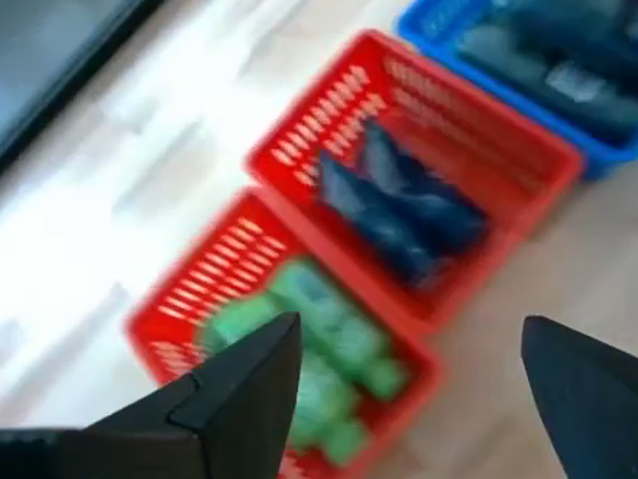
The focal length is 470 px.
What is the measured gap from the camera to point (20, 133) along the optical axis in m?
0.42

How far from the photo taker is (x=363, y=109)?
0.32 m

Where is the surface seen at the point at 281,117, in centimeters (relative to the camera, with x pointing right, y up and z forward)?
(-2.3, 7.6, 30.1)

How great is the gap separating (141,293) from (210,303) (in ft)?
0.19

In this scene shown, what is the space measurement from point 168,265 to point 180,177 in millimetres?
68

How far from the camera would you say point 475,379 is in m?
0.25

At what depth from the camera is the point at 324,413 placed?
9.66 inches

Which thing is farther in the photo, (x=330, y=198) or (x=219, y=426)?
(x=330, y=198)

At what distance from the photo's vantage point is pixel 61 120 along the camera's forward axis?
0.41 metres

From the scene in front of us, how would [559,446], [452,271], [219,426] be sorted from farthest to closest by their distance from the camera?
[452,271] → [559,446] → [219,426]

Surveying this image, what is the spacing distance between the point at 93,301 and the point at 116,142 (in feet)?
0.42

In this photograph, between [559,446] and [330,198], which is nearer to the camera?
[559,446]

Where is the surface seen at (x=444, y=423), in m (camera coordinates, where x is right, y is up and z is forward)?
(0.070, -0.102, 0.250)

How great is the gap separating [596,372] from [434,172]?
0.24m

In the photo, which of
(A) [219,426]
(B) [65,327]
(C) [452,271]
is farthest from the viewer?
(B) [65,327]

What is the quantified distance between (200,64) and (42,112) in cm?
14.6

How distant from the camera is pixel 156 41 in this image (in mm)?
413

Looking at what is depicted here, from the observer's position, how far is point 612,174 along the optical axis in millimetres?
266

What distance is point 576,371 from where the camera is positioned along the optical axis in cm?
7.8

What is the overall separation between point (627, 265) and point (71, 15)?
2.06 metres

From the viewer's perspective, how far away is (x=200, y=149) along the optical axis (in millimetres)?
362

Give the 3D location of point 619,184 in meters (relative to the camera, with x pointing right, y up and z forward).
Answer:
(0.180, 0.033, 0.263)

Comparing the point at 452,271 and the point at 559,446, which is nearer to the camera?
the point at 559,446
